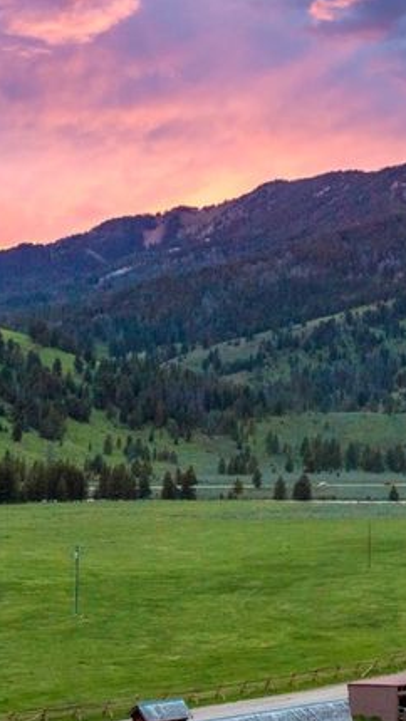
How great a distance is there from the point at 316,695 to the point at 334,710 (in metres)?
25.8

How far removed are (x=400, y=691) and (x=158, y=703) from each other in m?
27.5

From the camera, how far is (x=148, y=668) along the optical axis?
79.4 metres

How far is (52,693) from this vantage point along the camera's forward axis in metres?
72.0

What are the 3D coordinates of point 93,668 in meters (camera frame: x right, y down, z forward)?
(-7.46, 21.09, 79.79)

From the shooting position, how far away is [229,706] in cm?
6623

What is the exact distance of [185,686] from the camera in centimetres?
7245

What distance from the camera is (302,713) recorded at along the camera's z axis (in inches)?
1714

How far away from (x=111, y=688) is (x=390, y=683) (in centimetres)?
1838

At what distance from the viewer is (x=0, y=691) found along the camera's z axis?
72.2 meters

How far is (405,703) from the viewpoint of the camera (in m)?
65.7

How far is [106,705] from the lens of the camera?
220ft

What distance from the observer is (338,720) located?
144ft

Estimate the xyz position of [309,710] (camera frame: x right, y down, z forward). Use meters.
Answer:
(4.06, 13.27, 43.85)

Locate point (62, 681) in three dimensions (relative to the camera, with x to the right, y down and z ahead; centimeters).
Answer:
(-899, 2078, 7547)

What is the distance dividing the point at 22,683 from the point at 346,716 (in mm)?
35736
